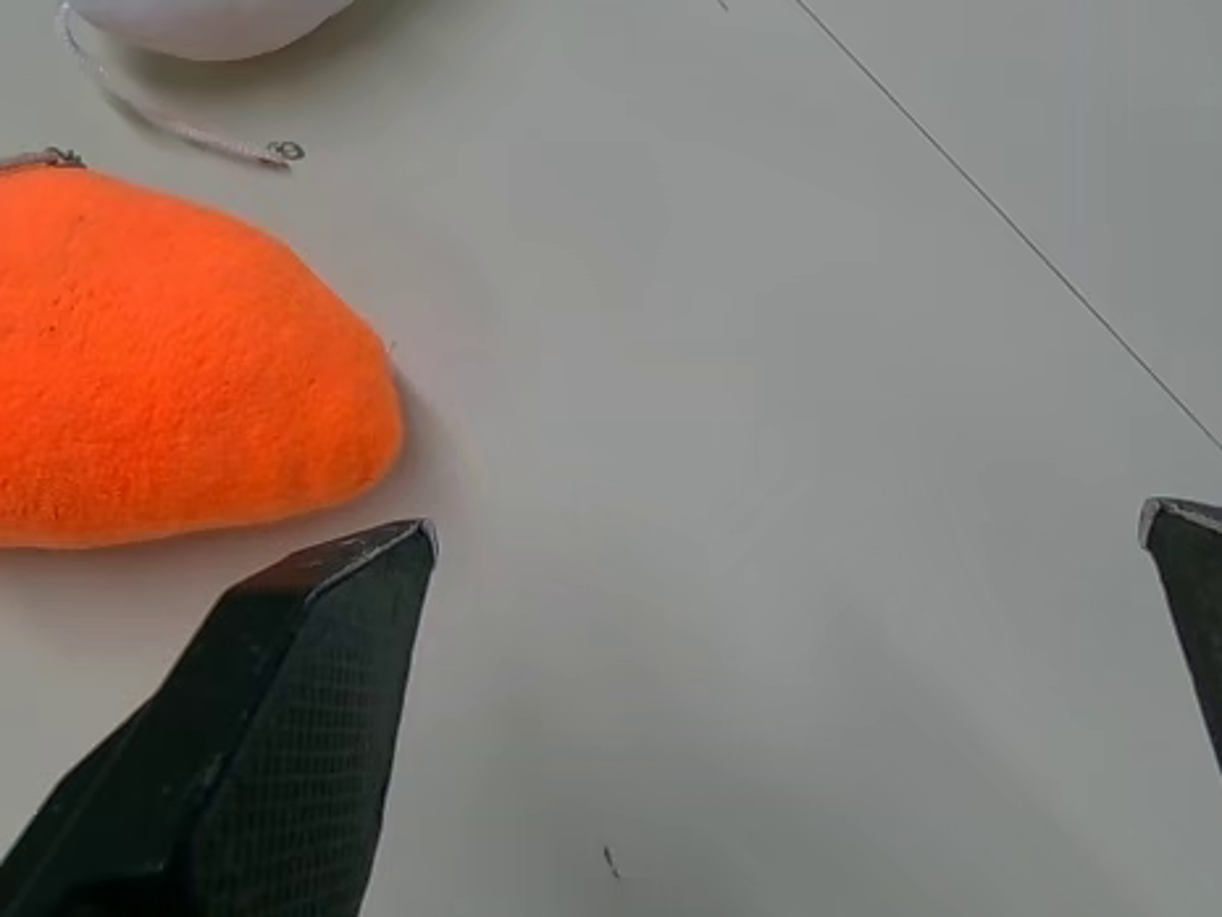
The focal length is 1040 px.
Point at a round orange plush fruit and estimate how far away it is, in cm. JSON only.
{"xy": [111, 363], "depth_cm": 16.5}
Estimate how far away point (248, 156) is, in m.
0.24
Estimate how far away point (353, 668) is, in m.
0.08
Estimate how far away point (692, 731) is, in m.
0.20
